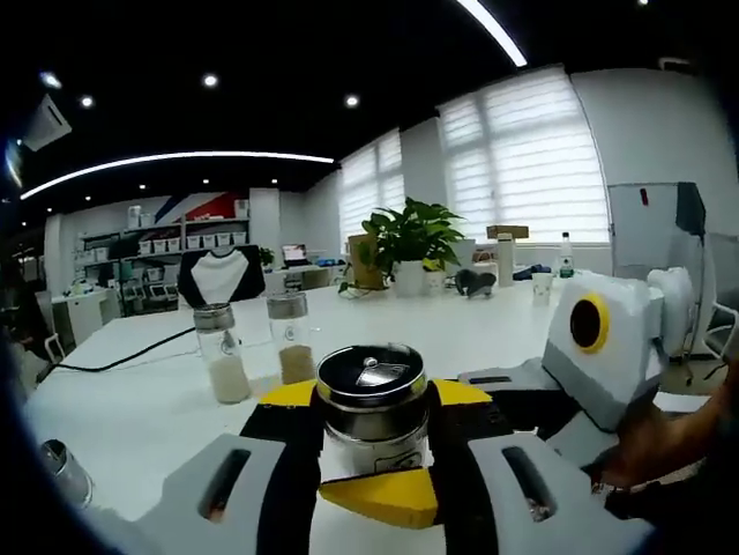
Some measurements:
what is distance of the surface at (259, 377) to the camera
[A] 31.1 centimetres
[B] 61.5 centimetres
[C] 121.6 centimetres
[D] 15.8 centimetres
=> A
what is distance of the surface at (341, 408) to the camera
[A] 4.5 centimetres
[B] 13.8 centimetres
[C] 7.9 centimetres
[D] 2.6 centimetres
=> C
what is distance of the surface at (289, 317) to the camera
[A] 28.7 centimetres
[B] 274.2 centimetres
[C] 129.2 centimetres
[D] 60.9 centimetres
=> A
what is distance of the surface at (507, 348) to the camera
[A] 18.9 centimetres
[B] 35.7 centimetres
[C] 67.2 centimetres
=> B
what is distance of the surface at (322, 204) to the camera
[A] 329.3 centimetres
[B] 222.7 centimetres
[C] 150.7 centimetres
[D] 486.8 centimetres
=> D
